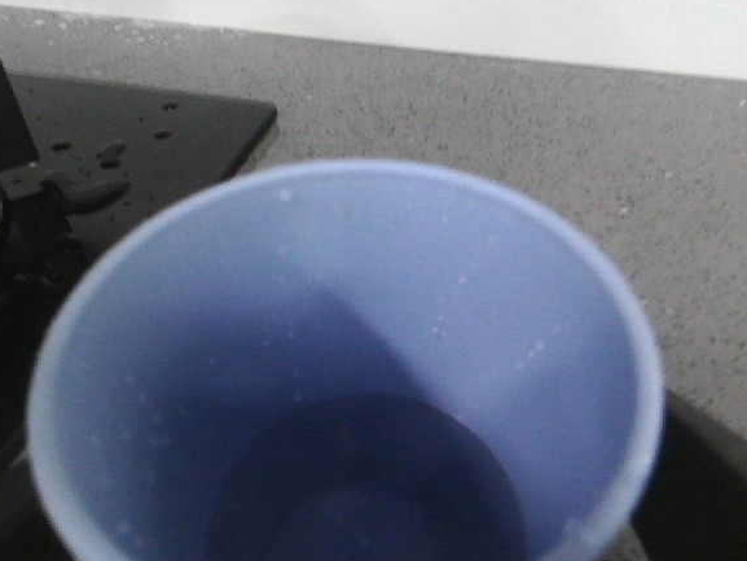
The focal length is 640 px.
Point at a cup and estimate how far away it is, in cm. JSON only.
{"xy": [339, 371], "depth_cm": 14.8}
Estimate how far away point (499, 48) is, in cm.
40.4
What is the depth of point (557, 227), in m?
0.111
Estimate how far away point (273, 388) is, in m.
0.139
